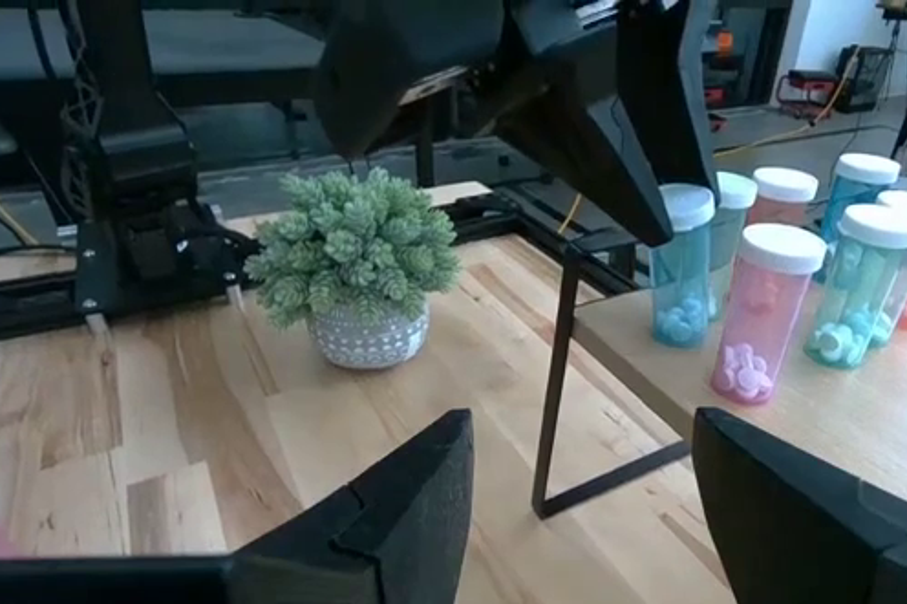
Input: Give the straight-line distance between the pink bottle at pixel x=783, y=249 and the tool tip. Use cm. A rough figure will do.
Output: 11
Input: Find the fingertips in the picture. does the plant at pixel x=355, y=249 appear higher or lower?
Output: higher
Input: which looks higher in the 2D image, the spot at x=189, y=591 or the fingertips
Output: the fingertips
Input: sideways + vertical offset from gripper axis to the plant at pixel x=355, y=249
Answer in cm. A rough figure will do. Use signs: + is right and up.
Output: (-13, -3)
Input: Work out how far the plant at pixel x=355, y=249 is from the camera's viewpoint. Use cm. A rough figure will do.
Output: 39
